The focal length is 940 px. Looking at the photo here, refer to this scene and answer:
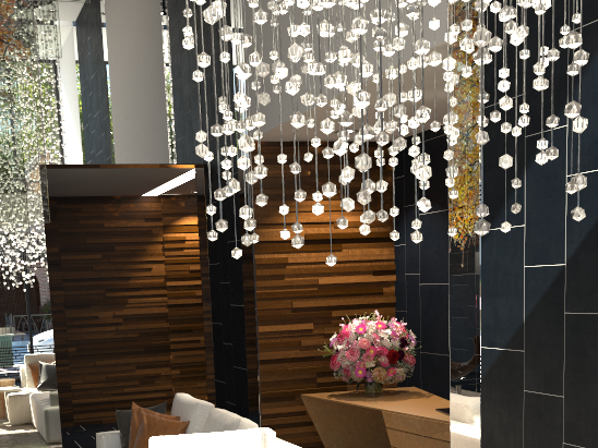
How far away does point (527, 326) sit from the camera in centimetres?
430

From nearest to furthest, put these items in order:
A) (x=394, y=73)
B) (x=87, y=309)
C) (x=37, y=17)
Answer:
(x=394, y=73) → (x=37, y=17) → (x=87, y=309)

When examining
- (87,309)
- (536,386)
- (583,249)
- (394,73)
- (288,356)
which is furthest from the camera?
(87,309)

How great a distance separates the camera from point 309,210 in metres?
8.15

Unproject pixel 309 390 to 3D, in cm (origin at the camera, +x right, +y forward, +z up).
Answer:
(10, 801, -141)

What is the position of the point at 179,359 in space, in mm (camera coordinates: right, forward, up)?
(-1530, 12011, -1700)

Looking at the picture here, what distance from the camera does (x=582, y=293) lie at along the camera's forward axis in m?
3.95

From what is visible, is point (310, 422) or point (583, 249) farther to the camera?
point (310, 422)

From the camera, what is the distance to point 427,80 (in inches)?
235

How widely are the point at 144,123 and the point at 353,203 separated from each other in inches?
248

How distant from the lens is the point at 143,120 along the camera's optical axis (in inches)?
359

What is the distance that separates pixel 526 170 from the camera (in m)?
4.35

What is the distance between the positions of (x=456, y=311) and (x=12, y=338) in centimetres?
502

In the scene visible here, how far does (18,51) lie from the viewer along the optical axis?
7.85m

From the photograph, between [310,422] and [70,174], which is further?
[70,174]

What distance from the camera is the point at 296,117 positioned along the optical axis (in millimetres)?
2922

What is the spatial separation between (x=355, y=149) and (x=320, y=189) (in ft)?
15.1

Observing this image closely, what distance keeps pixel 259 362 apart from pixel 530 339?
394 cm

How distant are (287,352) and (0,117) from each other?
2963 mm

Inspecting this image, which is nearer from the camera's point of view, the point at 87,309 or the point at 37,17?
the point at 37,17

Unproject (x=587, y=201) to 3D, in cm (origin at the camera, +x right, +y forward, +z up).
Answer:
(115, 395, 8)

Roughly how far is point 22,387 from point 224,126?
6.13 meters

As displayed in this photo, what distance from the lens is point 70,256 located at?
457 inches
